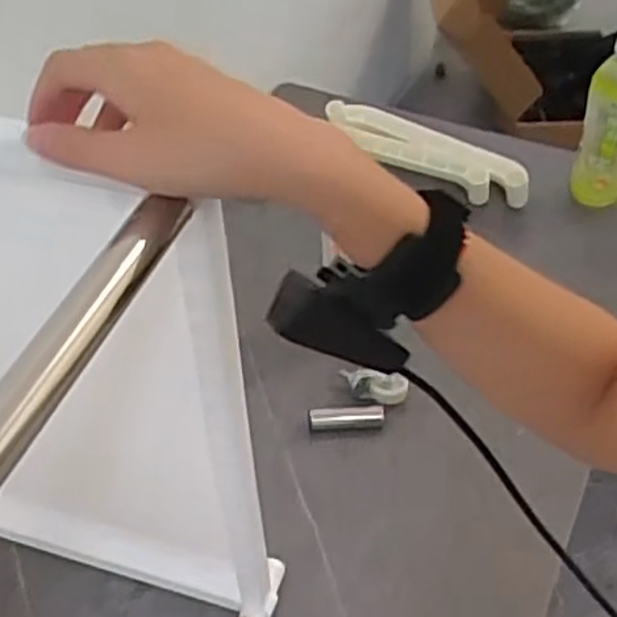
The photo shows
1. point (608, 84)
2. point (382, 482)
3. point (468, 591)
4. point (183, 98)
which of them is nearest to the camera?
point (183, 98)

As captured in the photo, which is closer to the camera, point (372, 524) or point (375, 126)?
point (372, 524)

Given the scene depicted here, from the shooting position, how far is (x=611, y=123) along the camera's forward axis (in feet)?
3.239

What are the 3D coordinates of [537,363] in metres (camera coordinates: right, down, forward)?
(0.110, 0.026, 0.398)

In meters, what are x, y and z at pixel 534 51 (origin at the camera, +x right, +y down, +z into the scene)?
(0.537, -0.609, 1.973)

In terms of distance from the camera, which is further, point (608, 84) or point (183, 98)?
point (608, 84)

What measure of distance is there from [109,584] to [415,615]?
257mm

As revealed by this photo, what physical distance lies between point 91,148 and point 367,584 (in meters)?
0.491

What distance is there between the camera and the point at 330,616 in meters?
0.693

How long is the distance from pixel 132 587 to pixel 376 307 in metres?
0.434

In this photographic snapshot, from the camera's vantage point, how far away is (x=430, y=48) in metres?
1.876

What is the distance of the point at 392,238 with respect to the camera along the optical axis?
0.371m

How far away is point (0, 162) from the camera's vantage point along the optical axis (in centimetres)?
42.2

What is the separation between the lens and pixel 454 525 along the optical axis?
74.4cm

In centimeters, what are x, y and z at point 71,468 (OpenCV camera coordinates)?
(-19.1, 13.0, 68.2)

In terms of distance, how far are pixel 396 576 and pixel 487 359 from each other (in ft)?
1.247

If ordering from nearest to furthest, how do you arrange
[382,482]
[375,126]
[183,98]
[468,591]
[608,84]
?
[183,98] < [468,591] < [382,482] < [608,84] < [375,126]

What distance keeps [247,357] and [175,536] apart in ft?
0.889

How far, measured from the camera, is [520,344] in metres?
0.397

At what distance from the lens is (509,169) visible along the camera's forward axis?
104.9 cm

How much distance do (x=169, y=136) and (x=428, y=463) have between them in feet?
1.705

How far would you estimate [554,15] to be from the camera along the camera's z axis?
214.0 cm
